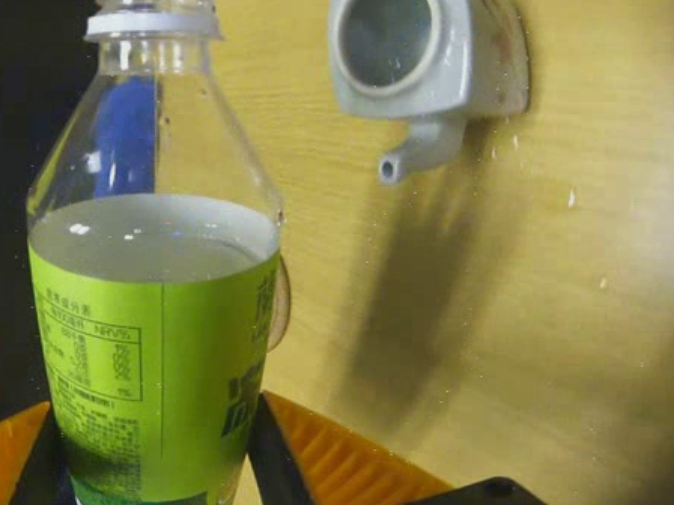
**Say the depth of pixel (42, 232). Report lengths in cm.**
roughly 8.4 centimetres

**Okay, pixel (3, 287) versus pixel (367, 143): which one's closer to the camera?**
pixel (367, 143)

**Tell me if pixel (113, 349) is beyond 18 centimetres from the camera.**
no

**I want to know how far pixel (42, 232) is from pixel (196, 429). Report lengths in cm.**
roughly 6.3 centimetres

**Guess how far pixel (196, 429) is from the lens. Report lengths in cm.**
roughly 10.4 centimetres

